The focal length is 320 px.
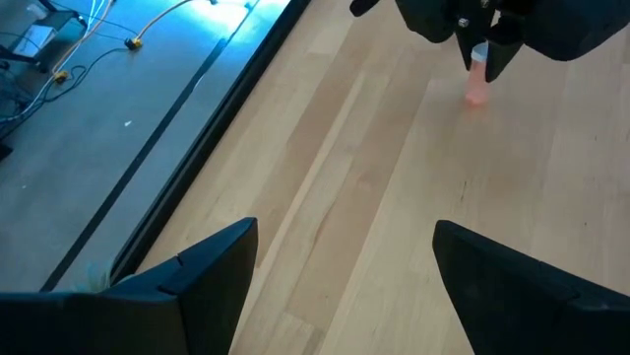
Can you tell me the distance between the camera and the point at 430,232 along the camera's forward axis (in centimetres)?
31.1

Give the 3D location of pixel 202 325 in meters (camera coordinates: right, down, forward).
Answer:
(-0.025, 0.032, 0.069)

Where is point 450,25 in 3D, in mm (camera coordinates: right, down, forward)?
(100, -117, 239)

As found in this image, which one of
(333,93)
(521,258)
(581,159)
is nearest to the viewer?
(521,258)

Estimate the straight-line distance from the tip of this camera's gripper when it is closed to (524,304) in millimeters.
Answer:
55

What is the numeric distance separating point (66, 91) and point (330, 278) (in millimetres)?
2837

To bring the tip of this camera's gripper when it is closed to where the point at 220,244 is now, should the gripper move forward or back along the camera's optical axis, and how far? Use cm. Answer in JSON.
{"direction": "back", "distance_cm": 2.6}

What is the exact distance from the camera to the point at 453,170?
1.100 ft

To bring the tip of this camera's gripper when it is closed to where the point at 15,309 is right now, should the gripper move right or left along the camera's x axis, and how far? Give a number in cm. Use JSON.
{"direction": "left", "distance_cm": 4.4}

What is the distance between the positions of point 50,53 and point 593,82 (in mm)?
3459

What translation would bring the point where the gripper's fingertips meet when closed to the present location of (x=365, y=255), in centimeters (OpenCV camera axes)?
(3.8, 5.6, 20.8)

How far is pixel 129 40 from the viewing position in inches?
95.11

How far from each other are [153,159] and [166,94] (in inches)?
19.45

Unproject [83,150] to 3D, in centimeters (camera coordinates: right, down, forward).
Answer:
(-144.5, -18.4, 194.2)

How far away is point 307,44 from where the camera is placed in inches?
19.35

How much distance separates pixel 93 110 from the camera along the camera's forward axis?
2.115m

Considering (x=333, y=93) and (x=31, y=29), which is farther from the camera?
(x=31, y=29)

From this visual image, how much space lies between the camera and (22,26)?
2.617 m

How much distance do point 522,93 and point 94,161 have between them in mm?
2163

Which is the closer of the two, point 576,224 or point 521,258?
point 521,258

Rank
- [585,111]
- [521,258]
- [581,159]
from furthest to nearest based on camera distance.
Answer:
[585,111] → [581,159] → [521,258]

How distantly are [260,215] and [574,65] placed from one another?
0.396 meters

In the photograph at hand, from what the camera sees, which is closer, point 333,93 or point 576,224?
point 576,224

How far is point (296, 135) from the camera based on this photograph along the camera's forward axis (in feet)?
1.351

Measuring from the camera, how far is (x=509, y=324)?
2.77 inches

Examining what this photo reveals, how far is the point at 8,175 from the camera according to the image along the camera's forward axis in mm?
2016

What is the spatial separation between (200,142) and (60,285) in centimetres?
159.9
